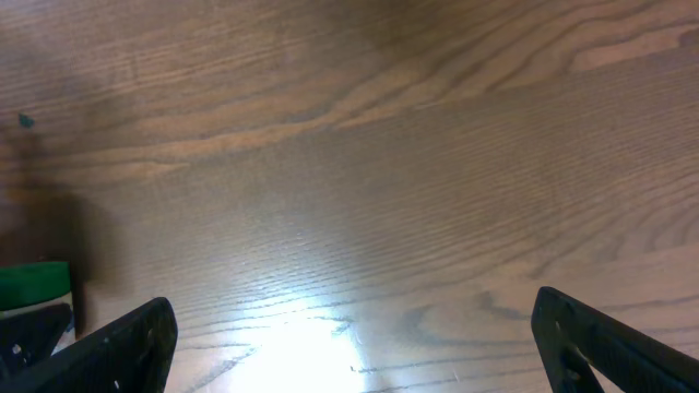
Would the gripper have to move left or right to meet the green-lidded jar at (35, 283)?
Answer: left
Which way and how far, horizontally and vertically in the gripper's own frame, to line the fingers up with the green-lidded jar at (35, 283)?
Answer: left 9.9 inches, down 4.4 inches
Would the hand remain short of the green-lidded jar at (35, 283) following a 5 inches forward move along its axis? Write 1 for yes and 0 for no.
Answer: 1
